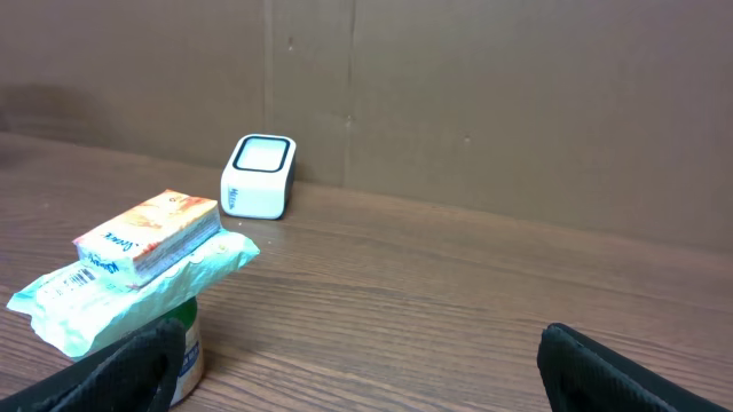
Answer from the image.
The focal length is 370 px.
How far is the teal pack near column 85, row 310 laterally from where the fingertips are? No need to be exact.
16 centimeters left

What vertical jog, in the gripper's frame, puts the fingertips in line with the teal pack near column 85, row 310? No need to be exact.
7 centimeters down

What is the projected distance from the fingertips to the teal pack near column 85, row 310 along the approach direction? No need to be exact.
9 centimeters

